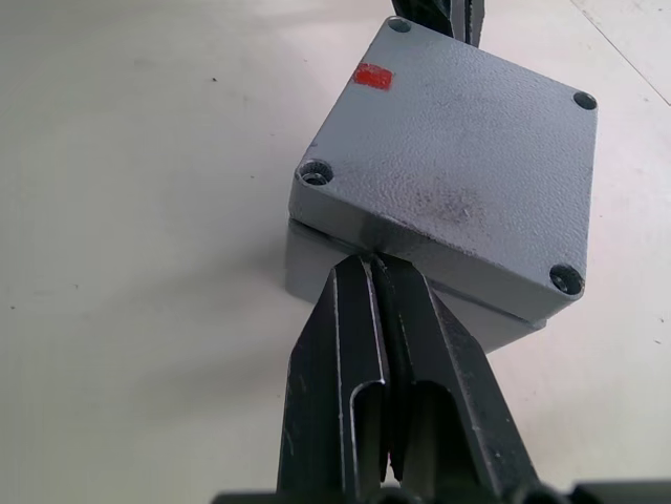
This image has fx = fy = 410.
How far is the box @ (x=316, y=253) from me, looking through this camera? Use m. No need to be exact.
0.11

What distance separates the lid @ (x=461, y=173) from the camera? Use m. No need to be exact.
0.10

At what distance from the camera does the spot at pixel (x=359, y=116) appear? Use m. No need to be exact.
0.10

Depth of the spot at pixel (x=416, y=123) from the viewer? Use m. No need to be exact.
0.10

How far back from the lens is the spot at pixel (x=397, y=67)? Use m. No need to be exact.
0.11

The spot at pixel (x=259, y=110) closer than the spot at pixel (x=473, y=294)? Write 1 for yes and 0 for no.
0

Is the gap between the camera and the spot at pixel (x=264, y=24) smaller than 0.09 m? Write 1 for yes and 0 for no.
0

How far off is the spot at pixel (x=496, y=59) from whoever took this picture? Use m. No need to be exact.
0.12

